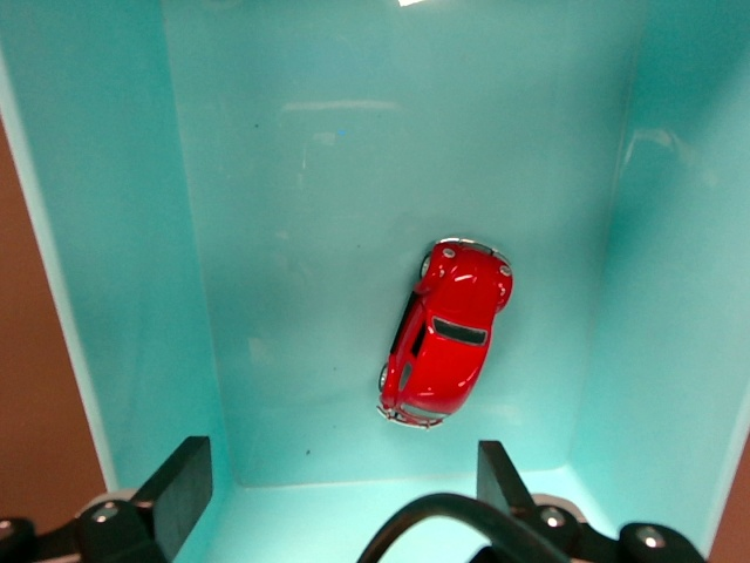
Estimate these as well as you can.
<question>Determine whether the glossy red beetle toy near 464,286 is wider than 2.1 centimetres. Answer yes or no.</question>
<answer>Yes</answer>
